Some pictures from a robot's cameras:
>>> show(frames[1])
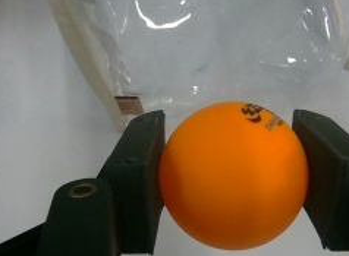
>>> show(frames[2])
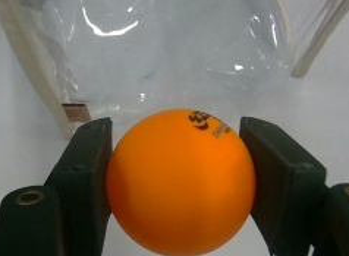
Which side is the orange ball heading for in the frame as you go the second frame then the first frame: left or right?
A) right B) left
A
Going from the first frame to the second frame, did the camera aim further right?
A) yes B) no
A
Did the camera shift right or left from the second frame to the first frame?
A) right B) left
B
